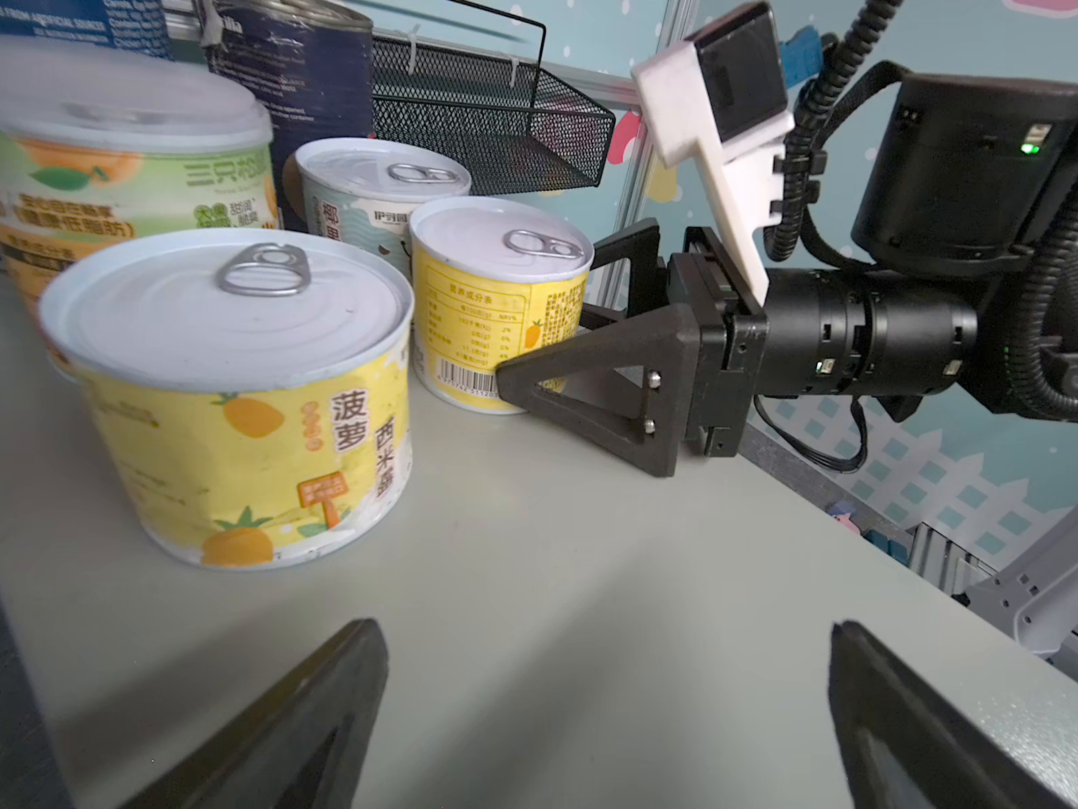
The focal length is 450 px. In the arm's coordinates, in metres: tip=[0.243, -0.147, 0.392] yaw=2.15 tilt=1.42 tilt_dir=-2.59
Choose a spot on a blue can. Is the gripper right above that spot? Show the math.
Blue can: pixel (296, 48)
Going straight down, the gripper lands at: (569, 726)
Error right in the image ≈ -0.157 m
Error up in the image ≈ 0.208 m
Image right, in the arm's axes = (cos(yaw), sin(yaw)) = (cos(2.15), sin(2.15)) = (-0.547, 0.837)
Image up, in the arm's axes = (-sin(yaw), cos(yaw)) = (-0.837, -0.547)
Move = error right × image right + error up × image up = -0.157 × (-0.547, 0.837) + 0.208 × (-0.837, -0.547) = (-0.088, -0.245) m
Goal = tip + move = (0.243, -0.147) + (-0.088, -0.245) = (0.155, -0.392) m
Length of the move = √((-0.088)² + (-0.245)²) = 0.260 m
Lined up (within 0.02 m)? 0.260 ≥ 0.02, so no
